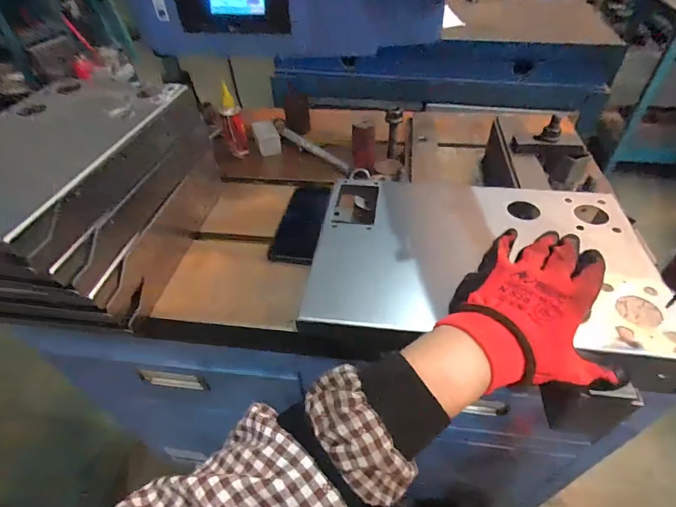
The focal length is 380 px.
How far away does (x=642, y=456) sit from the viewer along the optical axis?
0.967 metres

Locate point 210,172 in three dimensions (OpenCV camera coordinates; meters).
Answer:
(-0.201, -0.128, 0.597)

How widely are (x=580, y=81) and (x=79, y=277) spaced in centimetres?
127.0

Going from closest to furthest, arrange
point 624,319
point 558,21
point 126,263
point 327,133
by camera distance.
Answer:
point 624,319 < point 126,263 < point 327,133 < point 558,21

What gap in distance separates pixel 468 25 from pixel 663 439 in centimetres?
142.0

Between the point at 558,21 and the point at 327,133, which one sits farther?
the point at 558,21

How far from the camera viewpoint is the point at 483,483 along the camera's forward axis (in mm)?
876

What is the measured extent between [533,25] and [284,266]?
130.7 centimetres

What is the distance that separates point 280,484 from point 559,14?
1556 mm

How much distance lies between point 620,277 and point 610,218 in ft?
0.295

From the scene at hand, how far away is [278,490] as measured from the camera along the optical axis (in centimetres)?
19.5

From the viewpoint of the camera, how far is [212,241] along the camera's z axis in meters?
0.573

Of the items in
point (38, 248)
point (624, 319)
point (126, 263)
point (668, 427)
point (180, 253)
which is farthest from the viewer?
point (668, 427)

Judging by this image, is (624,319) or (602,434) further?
(602,434)

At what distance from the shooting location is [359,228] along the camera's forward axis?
1.272 feet

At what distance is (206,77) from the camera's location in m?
0.883

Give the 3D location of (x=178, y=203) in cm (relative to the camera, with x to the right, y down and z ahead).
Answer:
(-22.2, -6.9, 52.7)

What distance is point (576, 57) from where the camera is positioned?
3.413ft

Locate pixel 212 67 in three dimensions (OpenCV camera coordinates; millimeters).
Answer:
(-296, -436, 888)

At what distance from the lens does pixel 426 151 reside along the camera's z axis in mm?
573

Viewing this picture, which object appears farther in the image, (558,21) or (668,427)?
(558,21)

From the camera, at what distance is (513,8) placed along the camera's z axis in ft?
4.186

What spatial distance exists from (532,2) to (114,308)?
1.494m
